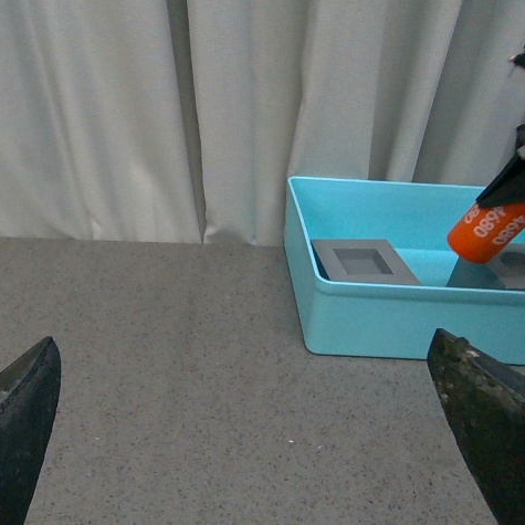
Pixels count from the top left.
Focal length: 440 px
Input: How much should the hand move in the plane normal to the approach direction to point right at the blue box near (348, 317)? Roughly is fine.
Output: 14 centimeters right / 19 centimeters down
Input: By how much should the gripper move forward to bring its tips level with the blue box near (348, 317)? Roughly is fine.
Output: Around 27 centimeters
